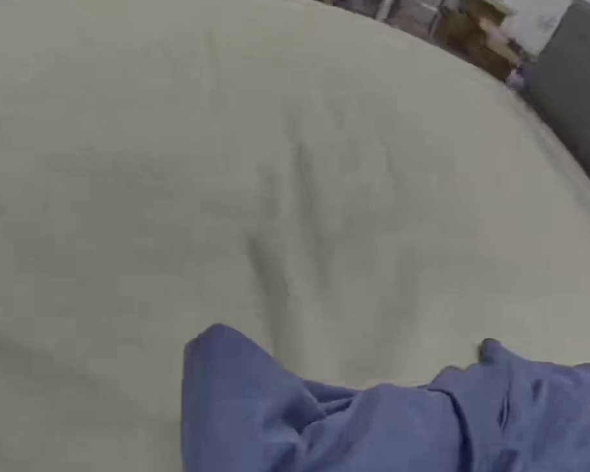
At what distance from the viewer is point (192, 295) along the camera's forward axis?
23.3 cm

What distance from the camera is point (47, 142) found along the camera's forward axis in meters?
0.29

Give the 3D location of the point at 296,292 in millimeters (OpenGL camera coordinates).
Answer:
(1, -40, -262)

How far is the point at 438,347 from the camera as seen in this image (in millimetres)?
275

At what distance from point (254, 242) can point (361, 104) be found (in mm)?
336

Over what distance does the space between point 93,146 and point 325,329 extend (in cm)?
25.8

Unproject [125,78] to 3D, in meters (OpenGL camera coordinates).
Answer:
(-0.191, 0.205, -0.402)

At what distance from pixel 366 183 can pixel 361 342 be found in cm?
18.6

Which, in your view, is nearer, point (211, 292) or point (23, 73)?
point (211, 292)

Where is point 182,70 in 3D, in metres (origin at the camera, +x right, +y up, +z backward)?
(-0.132, 0.221, -0.444)

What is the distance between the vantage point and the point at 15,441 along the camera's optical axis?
0.441 feet

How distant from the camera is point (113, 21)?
0.54 meters

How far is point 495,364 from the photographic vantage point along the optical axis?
0.28 metres

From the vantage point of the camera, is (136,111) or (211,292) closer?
(211,292)

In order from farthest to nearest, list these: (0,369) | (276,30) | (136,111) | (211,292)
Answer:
(276,30) → (136,111) → (211,292) → (0,369)

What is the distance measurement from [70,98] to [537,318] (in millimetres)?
560

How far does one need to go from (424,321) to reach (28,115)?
0.43m

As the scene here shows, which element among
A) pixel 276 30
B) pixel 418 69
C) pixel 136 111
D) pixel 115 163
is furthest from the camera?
pixel 418 69

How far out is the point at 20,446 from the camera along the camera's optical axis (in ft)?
0.44

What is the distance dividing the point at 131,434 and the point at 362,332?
171 mm

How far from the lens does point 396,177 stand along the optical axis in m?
0.41

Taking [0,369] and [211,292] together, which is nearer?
[0,369]

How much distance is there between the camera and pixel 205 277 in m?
0.25
